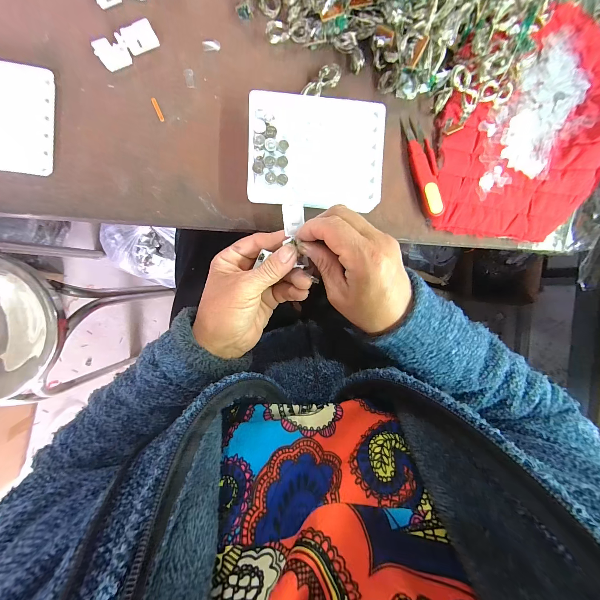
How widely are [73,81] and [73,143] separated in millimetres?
56

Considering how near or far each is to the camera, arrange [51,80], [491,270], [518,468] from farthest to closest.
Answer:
1. [491,270]
2. [51,80]
3. [518,468]

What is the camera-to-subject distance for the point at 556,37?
0.292 metres

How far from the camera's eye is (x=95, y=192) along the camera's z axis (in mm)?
243

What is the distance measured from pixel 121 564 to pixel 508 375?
0.993 ft

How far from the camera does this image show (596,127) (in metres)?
0.291

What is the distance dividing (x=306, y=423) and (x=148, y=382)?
139mm

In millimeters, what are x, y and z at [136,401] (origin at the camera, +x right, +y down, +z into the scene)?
(-140, 87, 217)

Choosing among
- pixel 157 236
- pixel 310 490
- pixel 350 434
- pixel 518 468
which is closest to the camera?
pixel 518 468

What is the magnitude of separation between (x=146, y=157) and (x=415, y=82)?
279 mm

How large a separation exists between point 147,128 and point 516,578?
40.6 cm

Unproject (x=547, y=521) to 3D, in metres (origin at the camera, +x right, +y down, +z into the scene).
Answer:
(0.117, 0.105, 0.120)

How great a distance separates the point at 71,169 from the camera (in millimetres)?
242

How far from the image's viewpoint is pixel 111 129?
243 mm

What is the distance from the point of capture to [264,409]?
21.8 centimetres

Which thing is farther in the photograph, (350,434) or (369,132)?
(369,132)

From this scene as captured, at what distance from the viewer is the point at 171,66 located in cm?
25.0

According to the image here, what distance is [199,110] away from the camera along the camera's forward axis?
0.256m

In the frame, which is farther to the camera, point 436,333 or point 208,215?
point 208,215

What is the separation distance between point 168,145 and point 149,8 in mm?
126

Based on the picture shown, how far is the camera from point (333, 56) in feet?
0.875

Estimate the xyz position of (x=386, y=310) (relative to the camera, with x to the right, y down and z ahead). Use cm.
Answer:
(6.6, 0.8, 19.2)

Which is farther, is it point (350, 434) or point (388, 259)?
point (350, 434)
